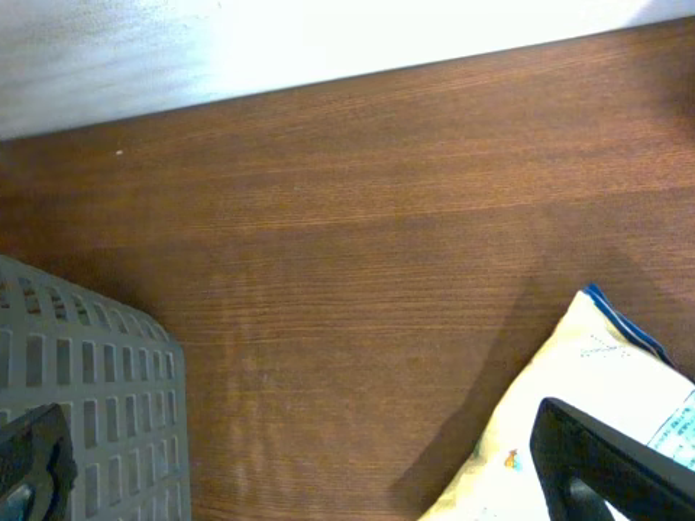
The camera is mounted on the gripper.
Prompt: How far ahead of the fingertips, along the approach axis, is the grey slotted basket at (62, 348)? I need it in inches. Roughly is fine.
Response: 7 in

Prompt: Find the left/right offset of the grey slotted basket relative to the tips of the gripper. I need it in inches. Roughly is fine.
Response: Left 6 in

